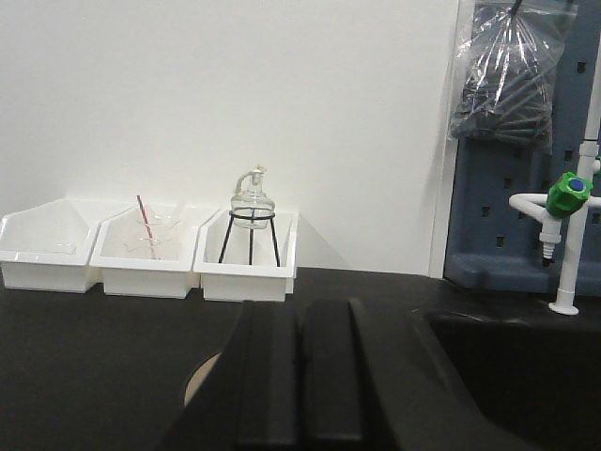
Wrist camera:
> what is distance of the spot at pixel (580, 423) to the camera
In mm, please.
703 millimetres
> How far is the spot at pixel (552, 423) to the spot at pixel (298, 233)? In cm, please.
52.0 centimetres
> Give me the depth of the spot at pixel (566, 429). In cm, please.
70.2 centimetres
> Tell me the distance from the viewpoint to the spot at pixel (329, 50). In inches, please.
33.9 inches
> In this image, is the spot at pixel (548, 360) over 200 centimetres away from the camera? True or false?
False
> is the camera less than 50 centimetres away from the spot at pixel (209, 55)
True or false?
False
